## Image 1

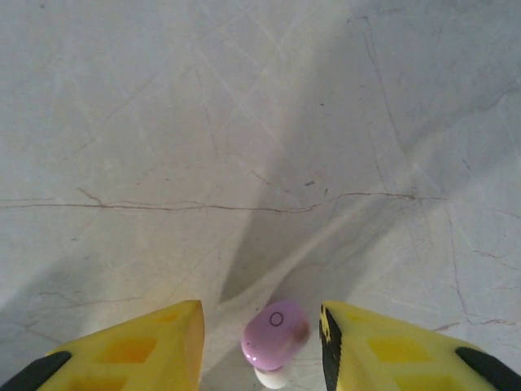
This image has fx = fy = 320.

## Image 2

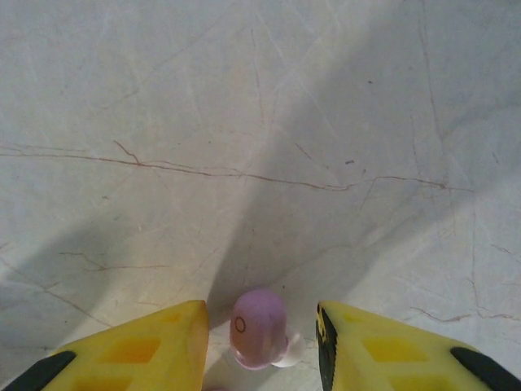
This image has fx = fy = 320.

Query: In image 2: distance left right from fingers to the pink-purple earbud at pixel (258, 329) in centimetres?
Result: left by 0.1 centimeters
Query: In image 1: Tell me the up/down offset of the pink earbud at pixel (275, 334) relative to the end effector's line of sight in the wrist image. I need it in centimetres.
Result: down by 0.2 centimeters
